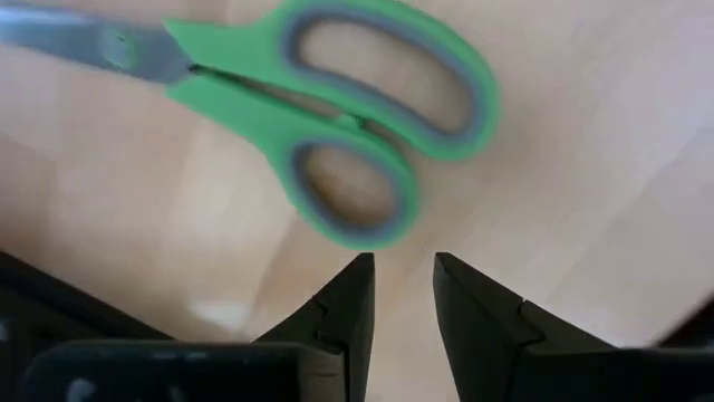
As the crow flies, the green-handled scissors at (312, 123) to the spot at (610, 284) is 0.123 m.
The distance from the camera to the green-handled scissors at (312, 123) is 0.118 m.
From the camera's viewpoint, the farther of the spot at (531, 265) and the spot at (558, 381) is the spot at (531, 265).
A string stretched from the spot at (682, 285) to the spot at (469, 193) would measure 0.085 m.
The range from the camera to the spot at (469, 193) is 0.128 m.
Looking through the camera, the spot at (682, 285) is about 0.129 m away.
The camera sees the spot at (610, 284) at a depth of 0.133 m.
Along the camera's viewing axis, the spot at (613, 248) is 0.127 m out.
